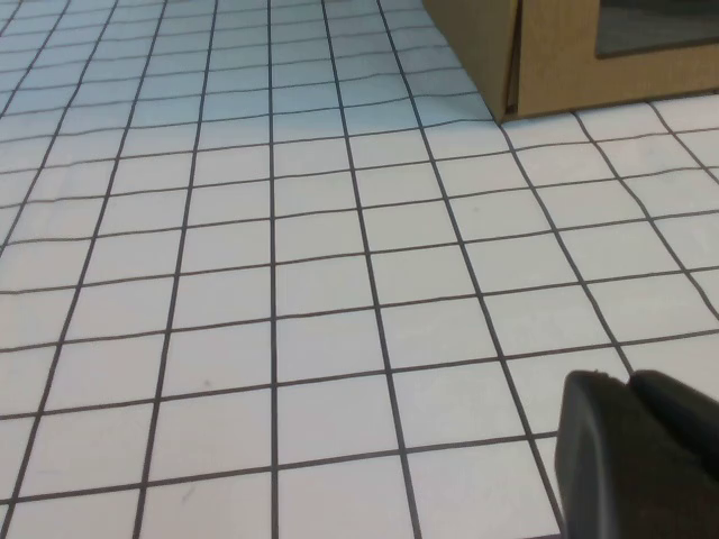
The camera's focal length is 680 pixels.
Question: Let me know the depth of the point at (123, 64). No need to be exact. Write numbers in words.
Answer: twenty-three inches

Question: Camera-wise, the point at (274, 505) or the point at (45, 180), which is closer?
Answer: the point at (274, 505)

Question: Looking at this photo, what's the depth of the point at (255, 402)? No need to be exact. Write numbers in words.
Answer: twelve inches

